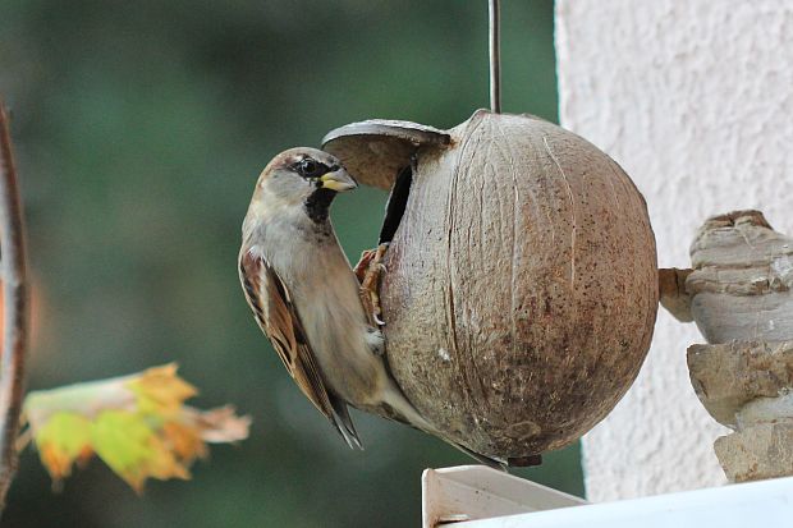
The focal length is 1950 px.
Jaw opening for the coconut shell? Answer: 11.1 cm
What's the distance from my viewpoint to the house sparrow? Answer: 69.1 cm
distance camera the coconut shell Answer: 62.3 cm
